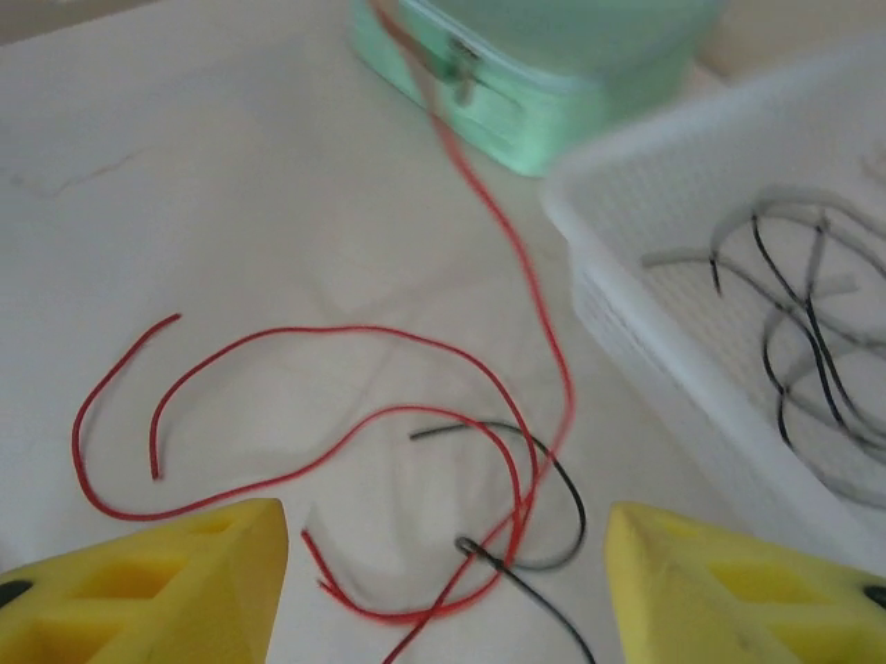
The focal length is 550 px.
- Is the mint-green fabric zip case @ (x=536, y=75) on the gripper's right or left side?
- Relative to the gripper, the mint-green fabric zip case @ (x=536, y=75) is on the right.
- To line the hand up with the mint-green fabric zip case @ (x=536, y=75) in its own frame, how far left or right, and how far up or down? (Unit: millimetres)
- To center the mint-green fabric zip case @ (x=536, y=75) on the tool axis, the gripper moves 58 millimetres to the right and 63 millimetres up.
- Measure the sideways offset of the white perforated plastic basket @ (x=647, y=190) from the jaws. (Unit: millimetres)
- The side-to-side move that centers the gripper on the white perforated plastic basket @ (x=647, y=190) is 122 millimetres to the right.
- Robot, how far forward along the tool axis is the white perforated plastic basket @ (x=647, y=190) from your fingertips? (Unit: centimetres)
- Looking down the gripper's axis, the fingertips are behind the white perforated plastic basket @ (x=647, y=190) by 26.5 centimetres.
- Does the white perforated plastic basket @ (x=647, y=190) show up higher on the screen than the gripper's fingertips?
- Yes.
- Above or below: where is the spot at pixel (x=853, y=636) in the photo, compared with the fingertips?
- In the photo, the spot at pixel (x=853, y=636) is below the fingertips.
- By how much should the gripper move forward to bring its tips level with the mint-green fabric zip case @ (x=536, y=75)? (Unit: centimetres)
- For the fingertips to be even with the mint-green fabric zip case @ (x=536, y=75), the arm must advance 32.1 centimetres.
